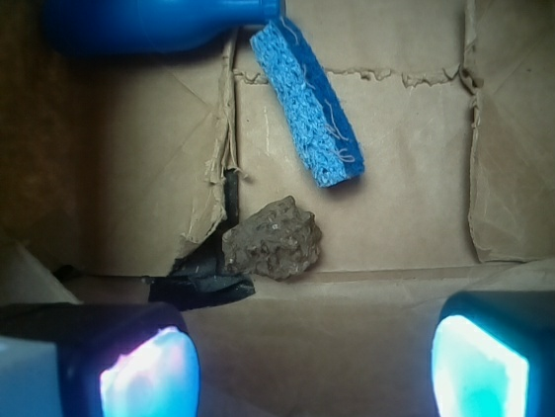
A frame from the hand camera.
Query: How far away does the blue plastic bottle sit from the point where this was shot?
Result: The camera is separated from the blue plastic bottle by 130 mm.
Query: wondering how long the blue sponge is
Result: Measured along its longest side, the blue sponge is about 69 mm.
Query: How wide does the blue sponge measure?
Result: Edge to edge, the blue sponge spans 21 mm.
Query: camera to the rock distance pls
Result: The z-distance from the camera to the rock is 127 mm.
